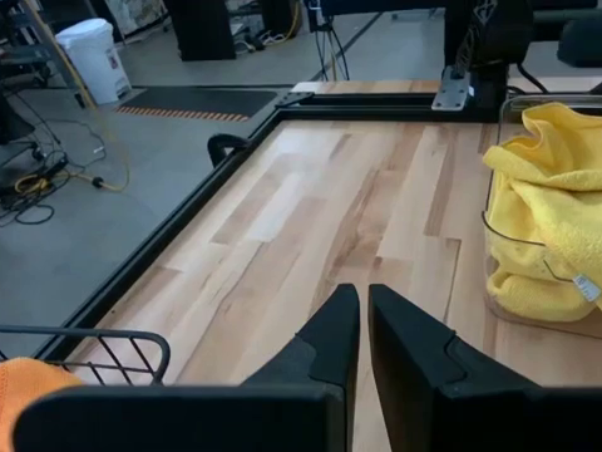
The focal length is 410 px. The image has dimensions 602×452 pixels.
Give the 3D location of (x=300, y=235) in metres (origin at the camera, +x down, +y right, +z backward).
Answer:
(0.012, 0.000, -0.506)

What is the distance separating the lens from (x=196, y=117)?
313.3 cm

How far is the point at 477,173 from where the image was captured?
527 millimetres

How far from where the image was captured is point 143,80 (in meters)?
4.067

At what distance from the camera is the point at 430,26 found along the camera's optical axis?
3.637 metres

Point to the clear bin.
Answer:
(526, 252)

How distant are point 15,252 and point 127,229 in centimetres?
59.7

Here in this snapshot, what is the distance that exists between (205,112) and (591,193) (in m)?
3.133

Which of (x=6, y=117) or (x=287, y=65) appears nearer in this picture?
(x=6, y=117)

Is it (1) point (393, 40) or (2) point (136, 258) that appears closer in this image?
(2) point (136, 258)

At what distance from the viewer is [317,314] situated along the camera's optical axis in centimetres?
8.5

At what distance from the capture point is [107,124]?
3.351 metres

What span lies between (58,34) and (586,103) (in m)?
4.123

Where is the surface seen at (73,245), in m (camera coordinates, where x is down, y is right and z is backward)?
(0.100, -1.157, -2.131)

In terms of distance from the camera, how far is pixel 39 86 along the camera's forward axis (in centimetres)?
435.4

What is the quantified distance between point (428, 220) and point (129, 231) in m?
1.934

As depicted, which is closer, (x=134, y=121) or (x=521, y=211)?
(x=521, y=211)

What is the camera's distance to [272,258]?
1.584 ft
